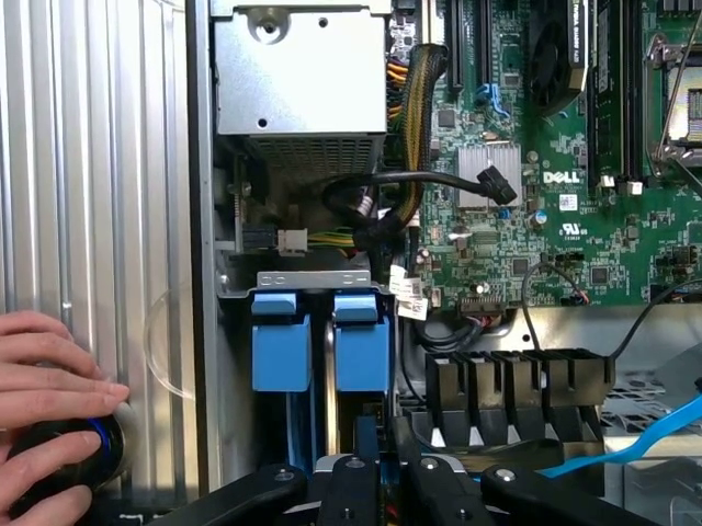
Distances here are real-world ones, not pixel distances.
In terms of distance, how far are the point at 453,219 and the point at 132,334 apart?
258mm

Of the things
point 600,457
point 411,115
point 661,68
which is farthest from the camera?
point 661,68

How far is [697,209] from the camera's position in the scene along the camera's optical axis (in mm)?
315

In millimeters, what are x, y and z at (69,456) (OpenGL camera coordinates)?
(-176, -119, -268)

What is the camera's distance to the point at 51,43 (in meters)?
0.33

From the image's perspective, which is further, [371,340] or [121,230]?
[121,230]

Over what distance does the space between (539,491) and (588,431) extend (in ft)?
0.56

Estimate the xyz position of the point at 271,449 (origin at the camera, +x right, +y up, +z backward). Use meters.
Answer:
(-0.042, -0.096, -0.227)

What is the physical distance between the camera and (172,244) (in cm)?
33.1

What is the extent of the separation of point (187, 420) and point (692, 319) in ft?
1.31

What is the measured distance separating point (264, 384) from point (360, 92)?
0.385 feet

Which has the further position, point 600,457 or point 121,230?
point 121,230

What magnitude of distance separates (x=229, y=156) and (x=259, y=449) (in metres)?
0.15

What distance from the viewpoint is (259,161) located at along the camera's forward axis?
0.19m

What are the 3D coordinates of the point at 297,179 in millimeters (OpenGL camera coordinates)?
(-29, 49, -237)

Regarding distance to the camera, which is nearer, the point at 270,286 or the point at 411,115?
the point at 270,286

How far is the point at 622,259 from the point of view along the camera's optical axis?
0.31 m

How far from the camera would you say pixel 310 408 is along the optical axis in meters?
0.19

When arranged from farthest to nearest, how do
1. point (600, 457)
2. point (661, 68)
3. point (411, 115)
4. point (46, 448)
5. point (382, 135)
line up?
point (661, 68), point (46, 448), point (411, 115), point (600, 457), point (382, 135)

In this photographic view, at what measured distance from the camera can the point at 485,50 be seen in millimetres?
301

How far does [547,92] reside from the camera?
0.27 meters

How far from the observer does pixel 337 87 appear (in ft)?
0.52

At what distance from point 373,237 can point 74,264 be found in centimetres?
24.3
